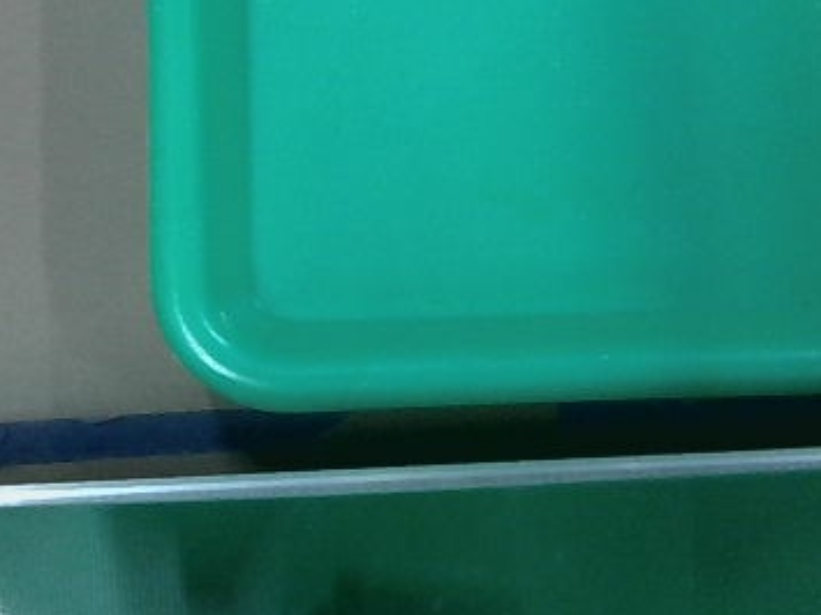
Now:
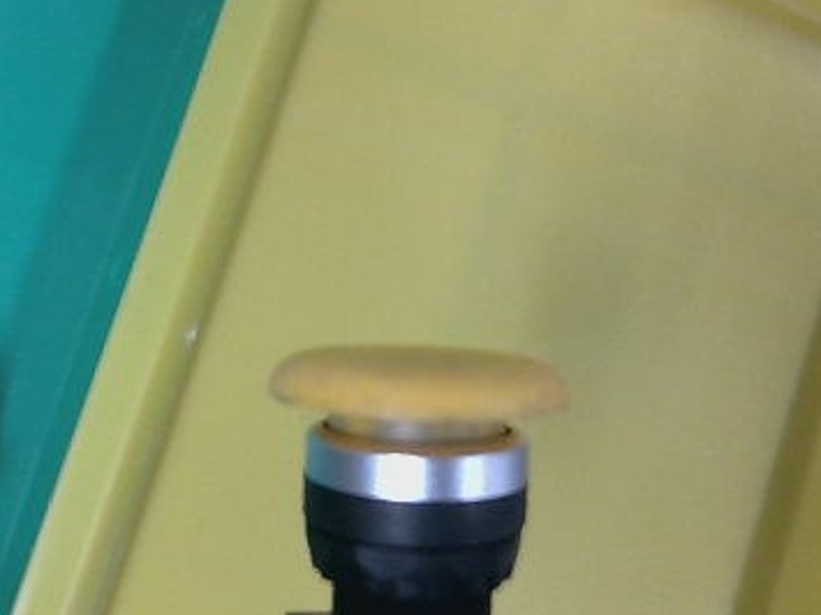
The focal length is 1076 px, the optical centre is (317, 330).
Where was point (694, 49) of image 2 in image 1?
out of view
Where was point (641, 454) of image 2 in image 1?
out of view
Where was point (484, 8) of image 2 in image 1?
out of view
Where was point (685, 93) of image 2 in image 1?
out of view
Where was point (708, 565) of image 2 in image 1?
out of view
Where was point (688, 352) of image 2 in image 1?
out of view
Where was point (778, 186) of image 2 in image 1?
out of view
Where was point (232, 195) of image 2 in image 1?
out of view
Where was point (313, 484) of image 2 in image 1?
out of view
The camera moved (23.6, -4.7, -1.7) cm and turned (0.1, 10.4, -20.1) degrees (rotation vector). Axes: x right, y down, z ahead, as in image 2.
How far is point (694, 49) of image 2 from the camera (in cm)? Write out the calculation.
Match in image 1: out of view, so can't triangulate
Depth ≈ 36.0 cm
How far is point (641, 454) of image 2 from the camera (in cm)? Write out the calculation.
Match in image 1: out of view, so can't triangulate
Depth ≈ 35.3 cm
